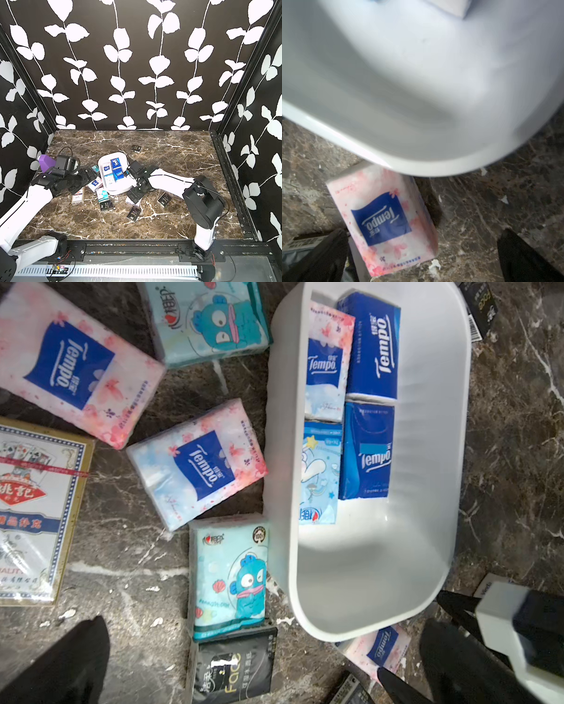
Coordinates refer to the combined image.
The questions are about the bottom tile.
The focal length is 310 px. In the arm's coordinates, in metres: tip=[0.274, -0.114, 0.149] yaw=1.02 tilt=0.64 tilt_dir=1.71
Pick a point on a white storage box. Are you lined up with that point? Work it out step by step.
White storage box: pixel (452, 461)
Going straight down, the gripper lands at: (173, 527)
Gap right in the picture ~ 0.215 m
Gap up in the picture ~ 0.037 m
Picture right, in the arm's axes = (cos(yaw), sin(yaw)) = (cos(1.02), sin(1.02)) = (0.523, 0.852)
Picture up, in the arm's axes = (-sin(yaw), cos(yaw)) = (-0.852, 0.523)
Move = gap right * picture right + gap up * picture up = 0.215 * (0.523, 0.852) + 0.037 * (-0.852, 0.523) = (0.081, 0.203) m
New position = tip + move = (0.274, -0.114) + (0.081, 0.203) = (0.355, 0.089) m
Length of the move = sqrt(0.081**2 + 0.203**2) = 0.219 m
Lined up (within 0.02 m)? 0.219 >= 0.02, so no
